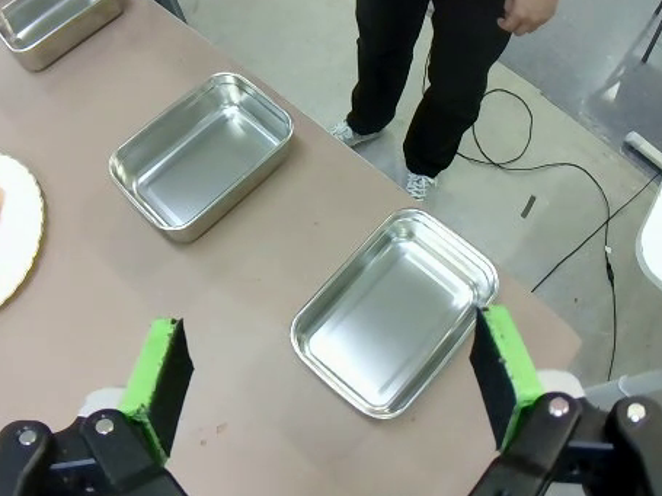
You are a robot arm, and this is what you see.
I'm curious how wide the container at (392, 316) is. Around 18.0 centimetres
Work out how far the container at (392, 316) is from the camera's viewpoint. Around 48.5 centimetres
